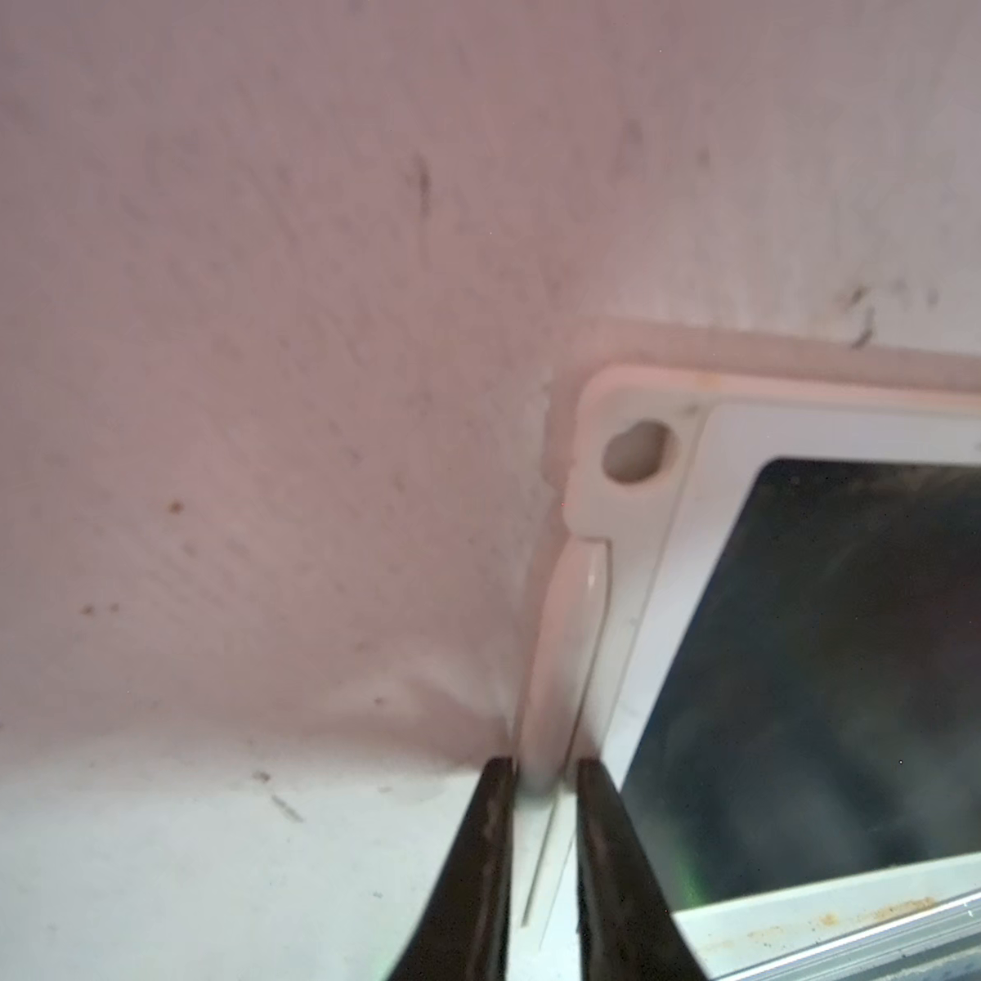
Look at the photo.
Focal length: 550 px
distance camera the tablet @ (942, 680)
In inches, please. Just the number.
4.0

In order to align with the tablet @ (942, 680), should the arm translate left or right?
right

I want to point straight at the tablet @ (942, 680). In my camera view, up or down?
up

